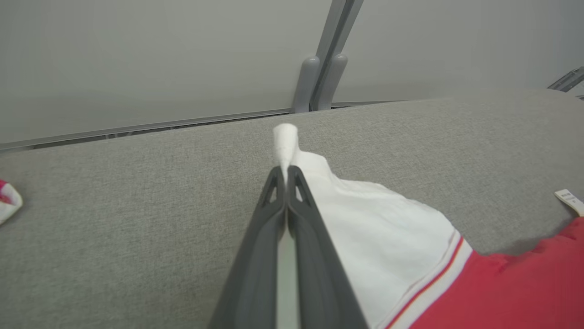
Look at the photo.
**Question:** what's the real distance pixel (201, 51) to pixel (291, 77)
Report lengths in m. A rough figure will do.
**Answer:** 0.19 metres

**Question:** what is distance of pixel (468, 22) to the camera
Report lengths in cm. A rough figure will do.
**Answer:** 47 centimetres

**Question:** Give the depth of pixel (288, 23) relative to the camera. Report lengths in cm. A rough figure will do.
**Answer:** 38 centimetres

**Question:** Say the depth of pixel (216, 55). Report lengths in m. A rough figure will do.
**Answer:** 0.40 metres

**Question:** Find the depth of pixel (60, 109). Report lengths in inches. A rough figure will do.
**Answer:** 16 inches

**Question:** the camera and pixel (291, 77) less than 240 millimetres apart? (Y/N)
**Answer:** N

